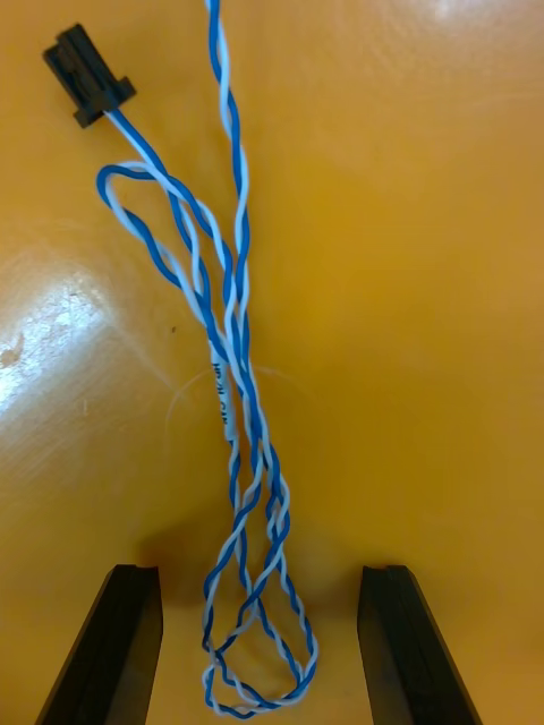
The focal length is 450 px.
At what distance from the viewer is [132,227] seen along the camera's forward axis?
75mm

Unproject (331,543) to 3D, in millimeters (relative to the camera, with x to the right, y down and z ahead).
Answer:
(15, 40, 98)

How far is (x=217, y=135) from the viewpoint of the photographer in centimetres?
7.2

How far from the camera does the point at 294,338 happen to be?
0.083 meters

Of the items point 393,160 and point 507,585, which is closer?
point 393,160

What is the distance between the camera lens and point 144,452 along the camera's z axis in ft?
0.307

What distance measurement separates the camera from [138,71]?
0.070 metres

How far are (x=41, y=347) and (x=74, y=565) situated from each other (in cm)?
5.5

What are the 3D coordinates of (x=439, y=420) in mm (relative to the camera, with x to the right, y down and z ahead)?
(34, 11, 86)

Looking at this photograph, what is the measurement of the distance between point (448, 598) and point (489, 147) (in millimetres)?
93

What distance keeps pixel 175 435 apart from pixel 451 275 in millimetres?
60

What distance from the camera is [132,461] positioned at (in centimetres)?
9.5

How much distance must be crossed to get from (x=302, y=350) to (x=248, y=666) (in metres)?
0.086

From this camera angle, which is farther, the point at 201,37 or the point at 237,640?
the point at 237,640

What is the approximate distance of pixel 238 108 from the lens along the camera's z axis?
2.78 inches

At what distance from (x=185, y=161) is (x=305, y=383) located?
0.146 ft

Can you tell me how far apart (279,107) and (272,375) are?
4.6 centimetres

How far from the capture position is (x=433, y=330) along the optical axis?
0.263 feet

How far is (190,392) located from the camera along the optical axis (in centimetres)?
8.8

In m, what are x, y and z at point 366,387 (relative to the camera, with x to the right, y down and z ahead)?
(0.020, 0.005, 0.085)
